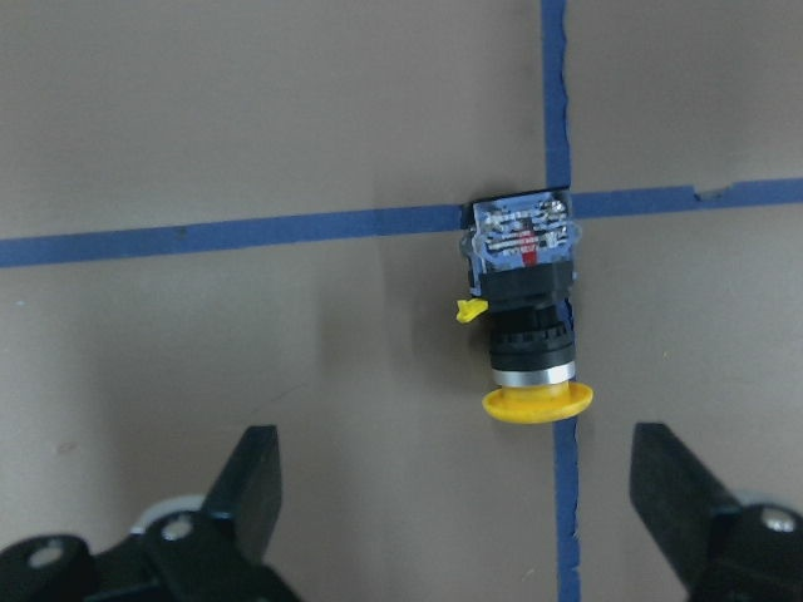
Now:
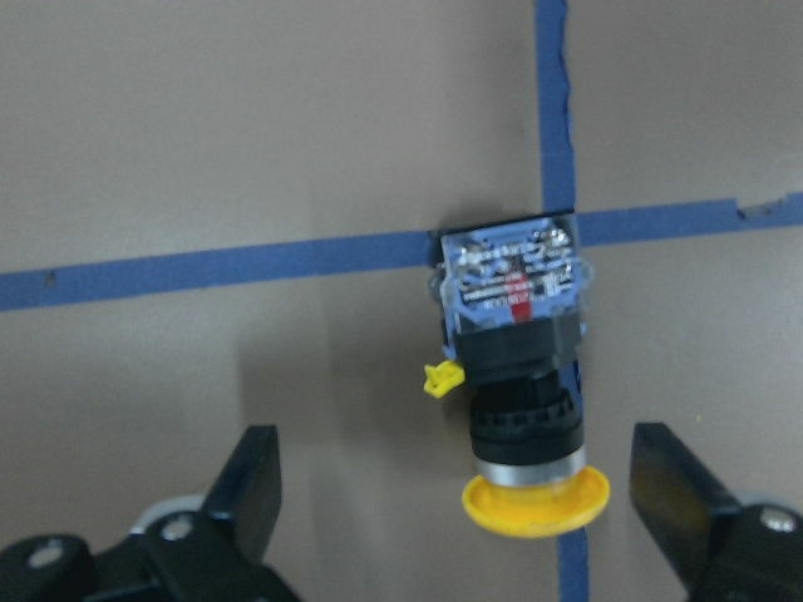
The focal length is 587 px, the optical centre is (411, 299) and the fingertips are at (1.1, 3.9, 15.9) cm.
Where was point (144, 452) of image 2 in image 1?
[243, 366]
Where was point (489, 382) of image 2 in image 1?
[505, 310]
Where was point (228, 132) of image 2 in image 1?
[314, 127]
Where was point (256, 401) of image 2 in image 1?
[328, 329]
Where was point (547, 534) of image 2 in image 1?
[546, 420]
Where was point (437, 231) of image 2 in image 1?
[468, 203]
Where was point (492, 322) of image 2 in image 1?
[508, 266]
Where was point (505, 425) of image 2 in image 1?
[516, 342]
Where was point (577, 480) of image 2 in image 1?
[569, 386]
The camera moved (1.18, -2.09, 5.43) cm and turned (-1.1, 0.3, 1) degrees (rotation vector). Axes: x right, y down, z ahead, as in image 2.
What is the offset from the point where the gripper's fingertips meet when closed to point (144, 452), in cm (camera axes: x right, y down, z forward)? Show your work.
Same point in image 1: (243, 366)
Lens distortion: small
With the camera's turn undone = (243, 366) rotated by (1.1, -0.3, -1) degrees = (241, 358)
Shift in x = 241 − 144 = 97 px
Pixels from centre = 241 − 411 = -170 px
Depth = (focal length × move right − pixels from centre × move ahead) / shift = (587 × 1.18 − (-170) × 5.43) / 97 = (692.66 − (-923.1)) / 97 = 1615.76 / 97 = 16.7 cm
Right of the camera = (x − centre x) × depth / focal length = (144 − 411) × 16.7 / 587 = -7.6 cm
Down from the camera = (y − centre y) × depth / focal length = (452 − 299) × 16.7 / 587 = 4.4 cm
From the fingertips = (right, down, depth) − fingertips = (-7.6, 4.4, 16.7) − (1.1, 3.9, 15.9) = (-8.7, 0.5, 0.8) cm
Would the fingertips close on that exact spot? no
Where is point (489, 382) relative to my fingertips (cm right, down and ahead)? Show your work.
Same point in image 1: (505, 310)
Lens distortion: small
With the camera's turn undone = (505, 310) rotated by (1.1, -0.3, -1) degrees = (502, 297)
Shift in y = 297 − 382 = -85 px
Pixels from centre = 297 − 299 = -2 px
Depth = (focal length × move down − pixels from centre × move ahead) / shift = (587 × (-2.09) − (-2) × 5.43) / (-85) = (-1226.83 − (-10.86)) / (-85) = -1215.97 / (-85) = 14.3 cm
Right of the camera = (x − centre x) × depth / focal length = (489 − 411) × 14.3 / 587 = 1.9 cm
Down from the camera = (y − centre y) × depth / focal length = (382 − 299) × 14.3 / 587 = 2.0 cm
From the fingertips = (right, down, depth) − fingertips = (1.9, 2.0, 14.3) − (1.1, 3.9, 15.9) = (0.8, -1.9, -1.6) cm
Would the fingertips close on that exact spot? no
